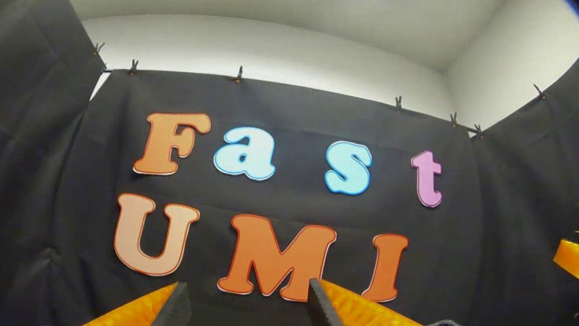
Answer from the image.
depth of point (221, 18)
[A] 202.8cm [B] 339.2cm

A

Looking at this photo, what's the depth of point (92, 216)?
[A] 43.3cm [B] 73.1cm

B

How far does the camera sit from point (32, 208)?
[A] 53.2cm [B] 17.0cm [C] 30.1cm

A

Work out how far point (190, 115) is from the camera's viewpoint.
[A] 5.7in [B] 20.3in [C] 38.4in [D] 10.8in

C

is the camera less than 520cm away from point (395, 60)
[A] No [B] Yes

B

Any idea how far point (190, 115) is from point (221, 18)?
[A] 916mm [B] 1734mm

B

